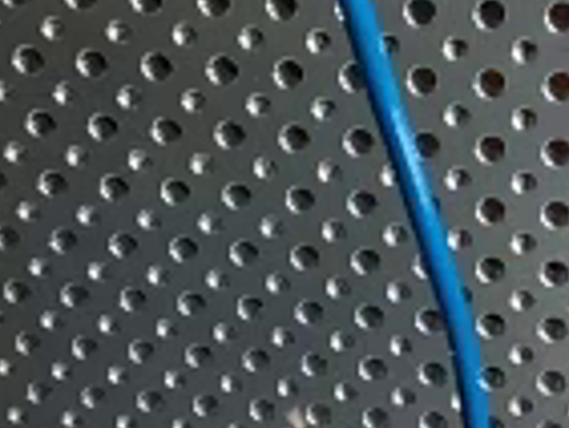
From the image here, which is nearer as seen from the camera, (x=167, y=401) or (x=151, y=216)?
(x=151, y=216)

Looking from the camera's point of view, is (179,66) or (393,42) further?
(179,66)

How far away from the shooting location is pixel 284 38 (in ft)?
1.196

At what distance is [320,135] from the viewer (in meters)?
0.374

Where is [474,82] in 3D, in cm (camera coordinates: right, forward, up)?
(5.4, 35.3, 3.8)

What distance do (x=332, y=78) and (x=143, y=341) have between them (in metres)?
0.119

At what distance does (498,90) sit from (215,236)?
104 millimetres

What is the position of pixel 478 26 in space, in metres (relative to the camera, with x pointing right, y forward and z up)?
(0.054, 0.345, 0.053)

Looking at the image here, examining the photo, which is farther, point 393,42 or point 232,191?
point 232,191

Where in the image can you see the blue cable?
(397, 115)

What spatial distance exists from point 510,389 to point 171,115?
13.8cm

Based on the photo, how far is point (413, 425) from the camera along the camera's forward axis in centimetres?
40.8

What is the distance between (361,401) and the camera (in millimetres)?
410

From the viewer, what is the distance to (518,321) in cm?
38.1

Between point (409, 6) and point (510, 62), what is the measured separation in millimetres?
32

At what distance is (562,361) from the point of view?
1.251 feet

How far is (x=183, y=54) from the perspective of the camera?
1.233 ft

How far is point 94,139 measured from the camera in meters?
0.397
